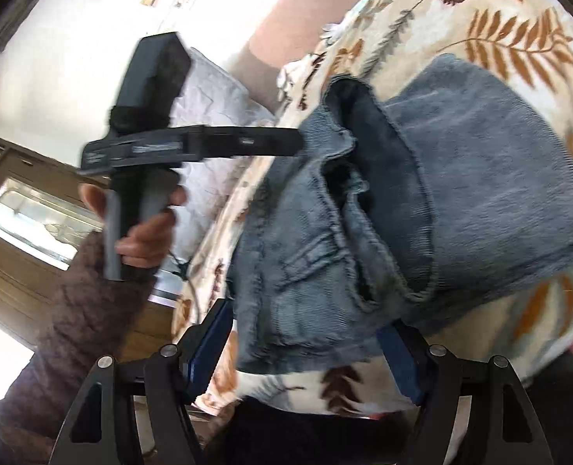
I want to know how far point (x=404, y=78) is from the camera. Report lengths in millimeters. 201 millimeters
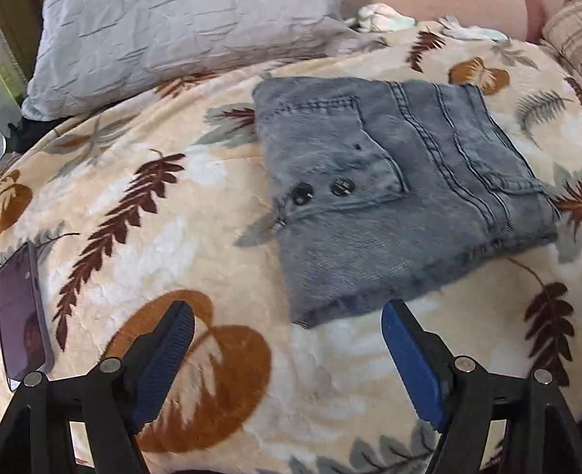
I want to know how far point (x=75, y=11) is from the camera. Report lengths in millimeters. 290 millimeters
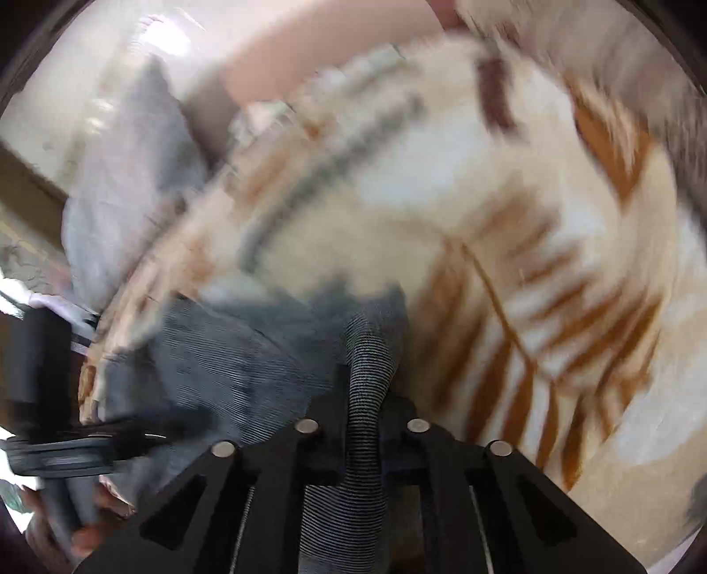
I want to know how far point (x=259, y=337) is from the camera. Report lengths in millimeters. 149 millimeters
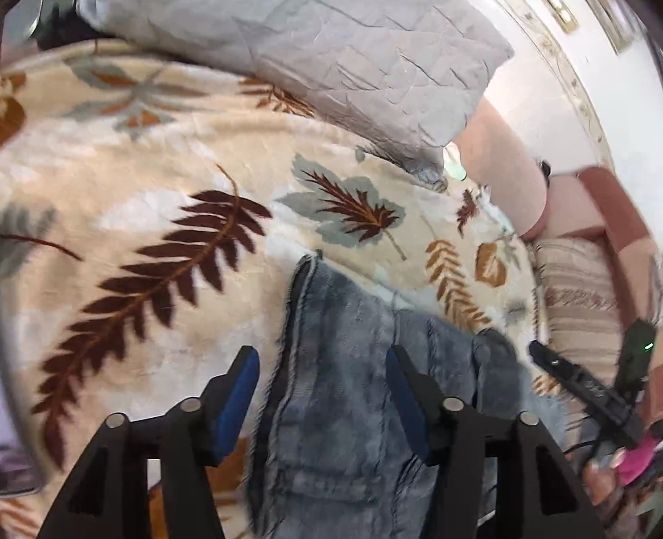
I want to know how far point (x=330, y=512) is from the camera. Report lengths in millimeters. 96 millimeters
